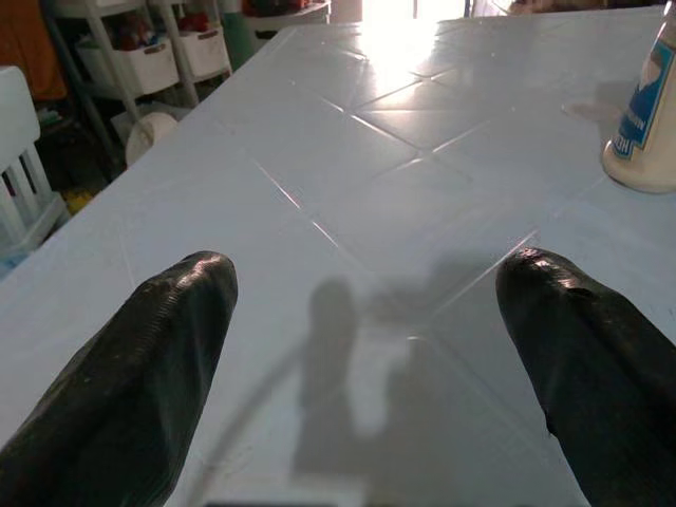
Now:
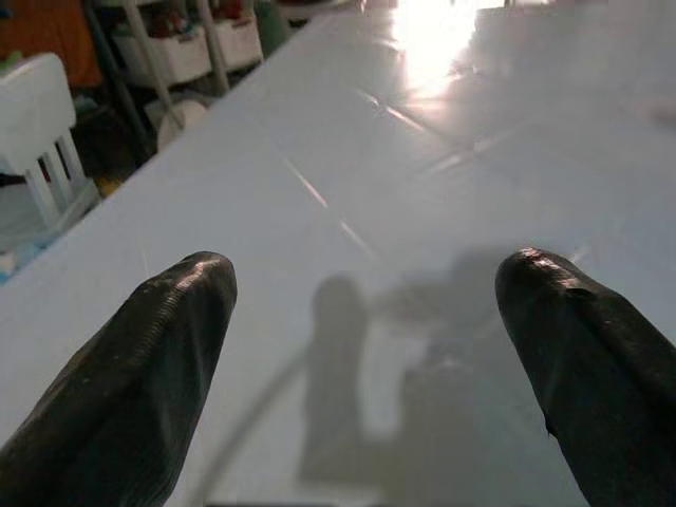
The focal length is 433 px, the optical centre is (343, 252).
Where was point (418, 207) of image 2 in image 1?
[384, 207]
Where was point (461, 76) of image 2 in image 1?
[421, 84]
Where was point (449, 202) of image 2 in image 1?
[413, 201]
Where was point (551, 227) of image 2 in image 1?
[505, 221]
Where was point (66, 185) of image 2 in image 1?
[31, 199]
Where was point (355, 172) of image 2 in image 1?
[325, 176]
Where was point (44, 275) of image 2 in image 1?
[24, 283]
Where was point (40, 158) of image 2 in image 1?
[4, 173]
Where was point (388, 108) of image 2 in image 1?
[352, 115]
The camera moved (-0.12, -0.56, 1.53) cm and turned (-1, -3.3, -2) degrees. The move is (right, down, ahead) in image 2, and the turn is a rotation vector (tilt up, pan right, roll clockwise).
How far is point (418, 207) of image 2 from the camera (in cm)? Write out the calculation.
Match in image 1: (384, 207)
Lens distortion: small
With the camera's turn undone = (384, 207) rotated by (1, 3.3, 2) degrees = (411, 201)
Disparity in x = 411 − 418 = -7 px, too small to triangulate
Estimated depth ≈ 25.1 cm
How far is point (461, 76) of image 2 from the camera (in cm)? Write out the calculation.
Match in image 1: (421, 84)
Lens distortion: small
With the camera's turn undone = (421, 84) rotated by (1, 3.3, 2) degrees = (454, 76)
Disparity in x = 454 − 461 = -7 px, too small to triangulate
Estimated depth ≈ 41.9 cm
